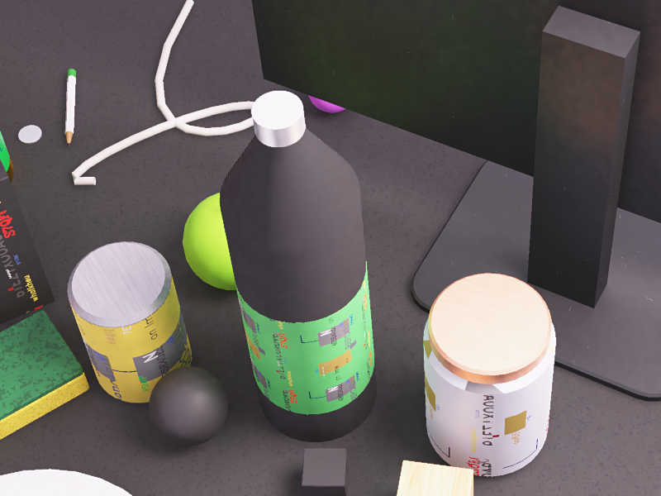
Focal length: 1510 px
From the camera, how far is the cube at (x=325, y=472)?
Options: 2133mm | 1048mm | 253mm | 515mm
1048mm
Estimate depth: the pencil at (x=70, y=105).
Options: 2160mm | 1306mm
1306mm
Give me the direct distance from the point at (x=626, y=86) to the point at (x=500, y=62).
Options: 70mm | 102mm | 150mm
102mm
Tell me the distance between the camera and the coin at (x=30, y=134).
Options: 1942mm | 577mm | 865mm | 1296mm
1296mm
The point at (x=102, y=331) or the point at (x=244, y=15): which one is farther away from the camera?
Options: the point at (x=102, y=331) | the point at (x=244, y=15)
the point at (x=244, y=15)
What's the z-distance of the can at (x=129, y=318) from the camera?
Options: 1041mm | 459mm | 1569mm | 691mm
1041mm
